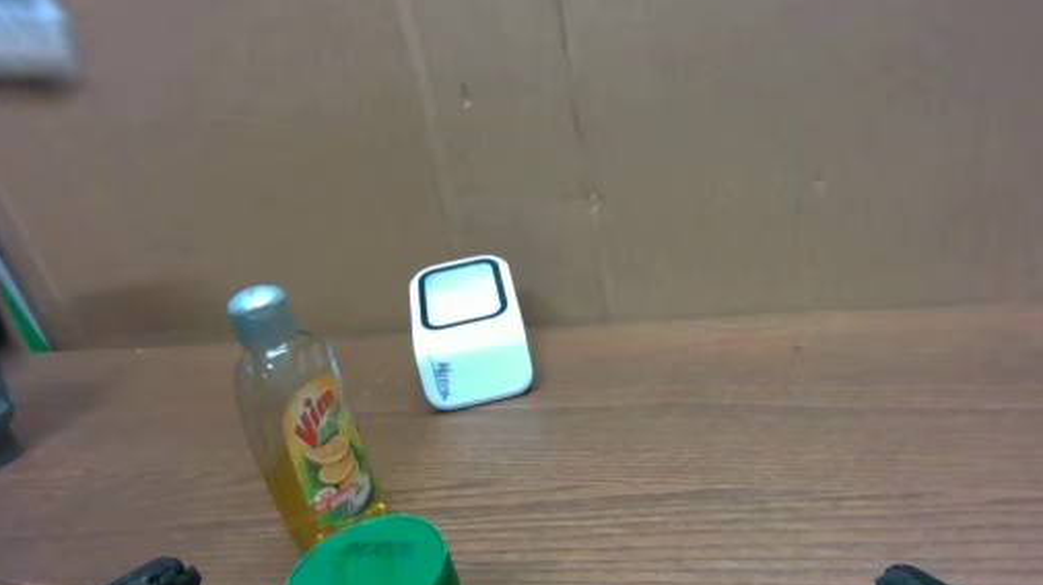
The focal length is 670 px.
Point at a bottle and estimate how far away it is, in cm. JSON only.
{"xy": [301, 429], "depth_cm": 36.9}
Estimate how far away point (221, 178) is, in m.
0.719
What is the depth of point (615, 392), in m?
0.527
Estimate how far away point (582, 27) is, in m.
0.543
